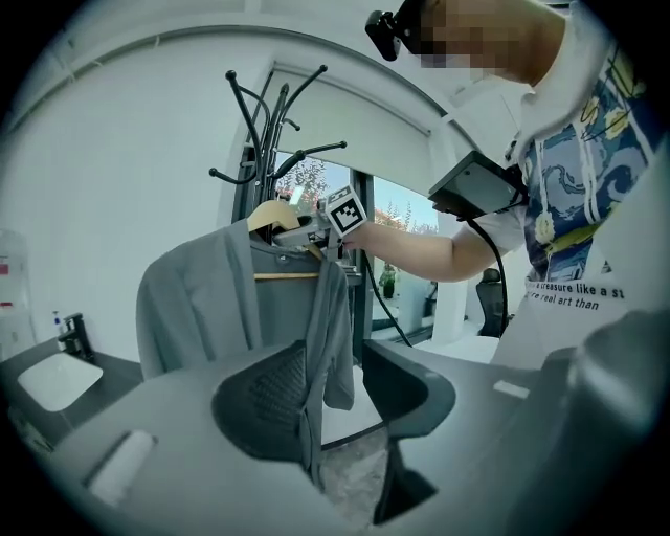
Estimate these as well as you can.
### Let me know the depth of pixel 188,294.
It's about 18.5 centimeters away.

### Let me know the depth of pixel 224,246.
It's about 22.4 centimeters away.

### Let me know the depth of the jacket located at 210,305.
It's about 20.6 centimeters away.

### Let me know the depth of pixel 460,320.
It's about 117.7 centimeters away.

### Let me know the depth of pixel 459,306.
It's about 114.8 centimeters away.

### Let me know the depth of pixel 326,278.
It's about 38.3 centimeters away.

